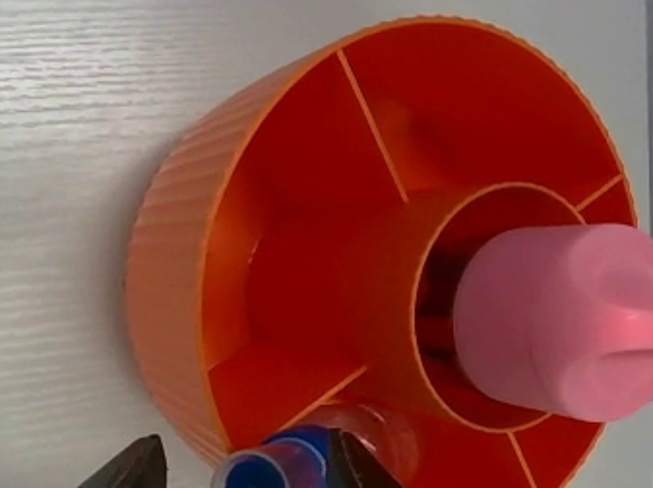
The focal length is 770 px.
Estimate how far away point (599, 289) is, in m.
0.148
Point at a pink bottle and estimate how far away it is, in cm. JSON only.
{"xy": [580, 322], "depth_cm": 14.8}
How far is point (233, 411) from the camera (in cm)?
20.6
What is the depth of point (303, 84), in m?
0.194
